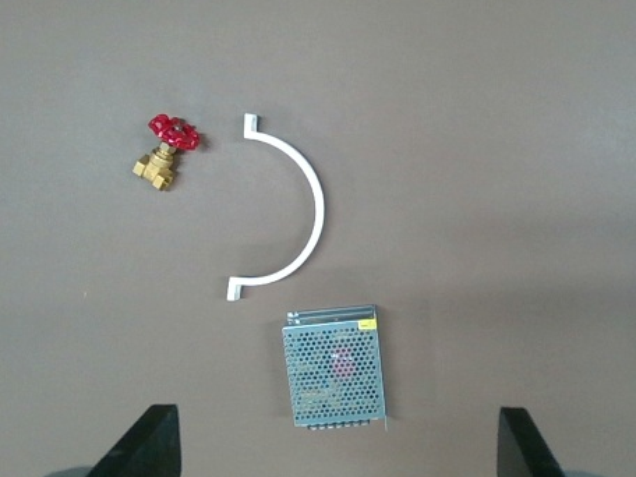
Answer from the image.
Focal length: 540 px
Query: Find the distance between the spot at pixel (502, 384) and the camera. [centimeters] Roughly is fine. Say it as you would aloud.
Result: fifty-nine centimetres
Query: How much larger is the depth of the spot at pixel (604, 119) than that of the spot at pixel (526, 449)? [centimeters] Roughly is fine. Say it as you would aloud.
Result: forty-three centimetres
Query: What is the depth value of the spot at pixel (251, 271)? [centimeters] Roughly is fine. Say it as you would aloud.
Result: sixty-one centimetres
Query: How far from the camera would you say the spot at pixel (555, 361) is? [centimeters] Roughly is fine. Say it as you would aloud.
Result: fifty-eight centimetres
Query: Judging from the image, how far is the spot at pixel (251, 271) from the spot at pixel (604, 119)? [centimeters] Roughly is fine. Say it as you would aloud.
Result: forty-two centimetres
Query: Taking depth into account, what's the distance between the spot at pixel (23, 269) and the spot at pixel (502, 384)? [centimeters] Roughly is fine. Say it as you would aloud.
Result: fifty-five centimetres
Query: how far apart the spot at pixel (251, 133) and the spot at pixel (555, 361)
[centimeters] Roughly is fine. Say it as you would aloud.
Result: forty-one centimetres
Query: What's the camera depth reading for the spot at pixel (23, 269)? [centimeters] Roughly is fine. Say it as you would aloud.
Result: sixty-three centimetres
